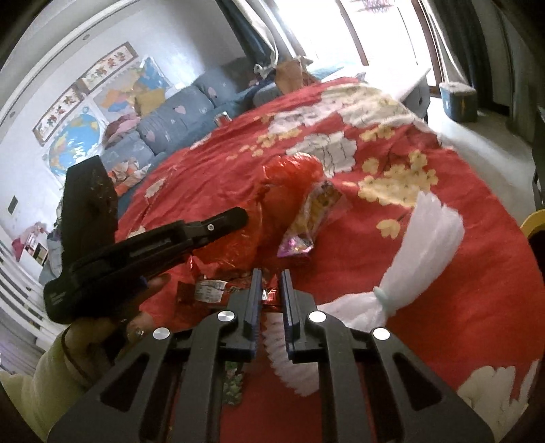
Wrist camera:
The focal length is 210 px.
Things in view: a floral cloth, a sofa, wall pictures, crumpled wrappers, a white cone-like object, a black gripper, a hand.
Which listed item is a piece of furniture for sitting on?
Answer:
Sofa
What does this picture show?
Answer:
A black gripper reaches over a table with a red floral cloth, where crumpled wrappers and a white twisted object lie, with a sofa and wall pictures in the background.
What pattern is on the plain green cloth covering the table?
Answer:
The cloth isn't plain green; it is red with white and yellow flowers.
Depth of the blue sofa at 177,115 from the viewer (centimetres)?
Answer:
210cm
